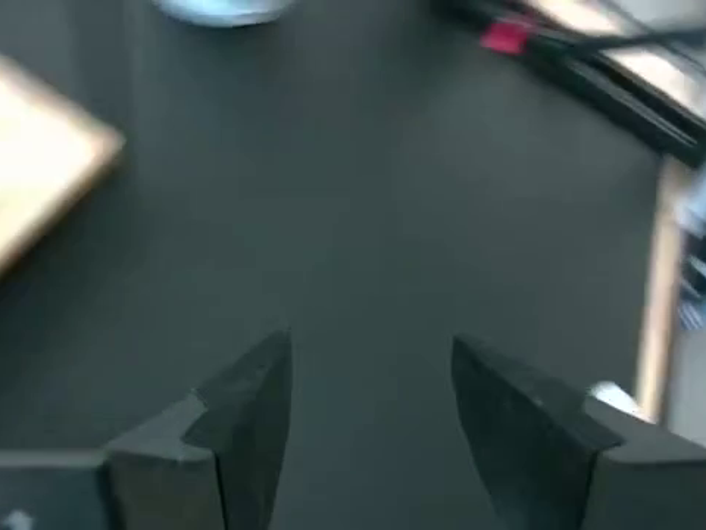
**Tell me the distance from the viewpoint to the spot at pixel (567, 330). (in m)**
0.456

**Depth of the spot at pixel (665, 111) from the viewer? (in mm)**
626

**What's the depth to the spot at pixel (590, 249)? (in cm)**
50.8

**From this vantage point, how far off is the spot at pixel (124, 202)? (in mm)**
355

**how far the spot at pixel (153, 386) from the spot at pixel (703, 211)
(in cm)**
62.7

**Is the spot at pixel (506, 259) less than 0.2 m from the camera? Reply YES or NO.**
NO

